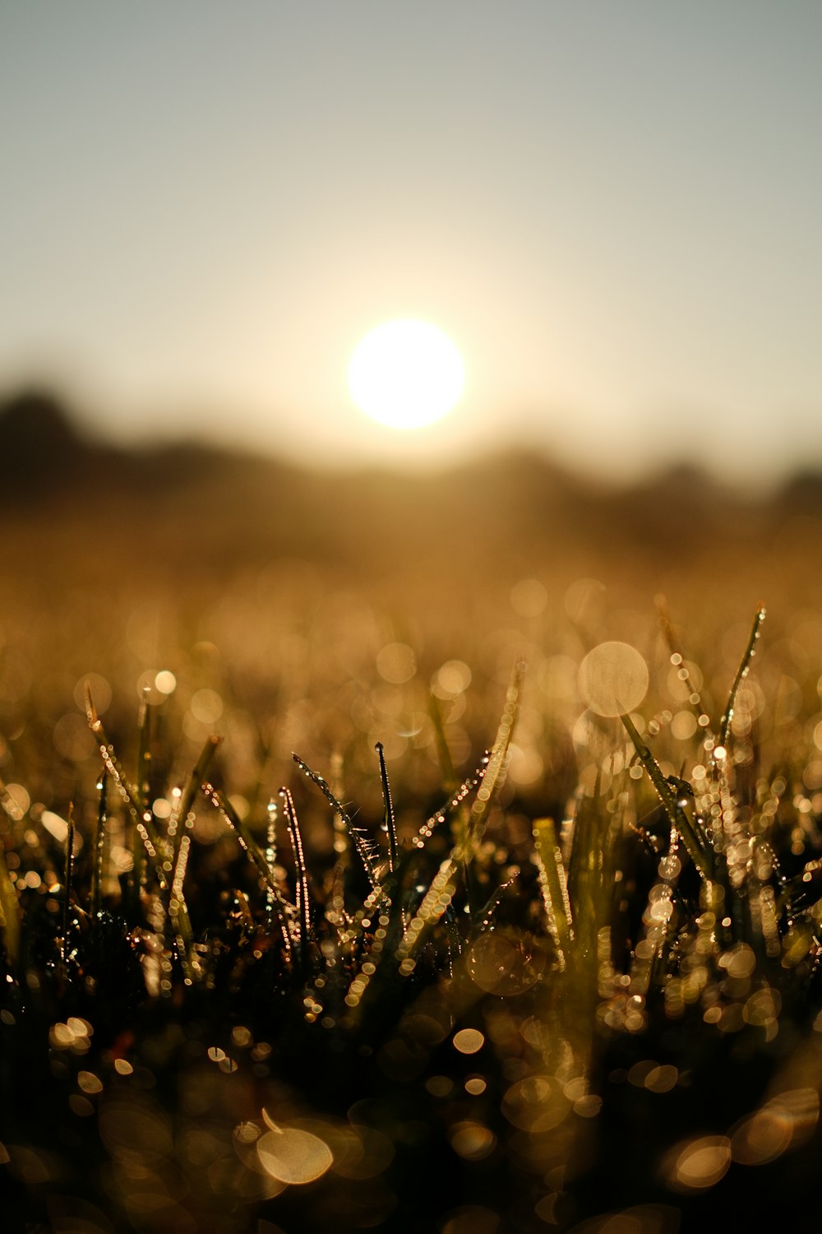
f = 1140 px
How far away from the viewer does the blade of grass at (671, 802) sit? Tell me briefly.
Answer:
18.6 cm, roughly.
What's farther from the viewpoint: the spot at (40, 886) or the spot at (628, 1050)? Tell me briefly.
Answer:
Farther: the spot at (40, 886)
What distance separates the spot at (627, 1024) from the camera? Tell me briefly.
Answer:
16.7 cm from the camera.
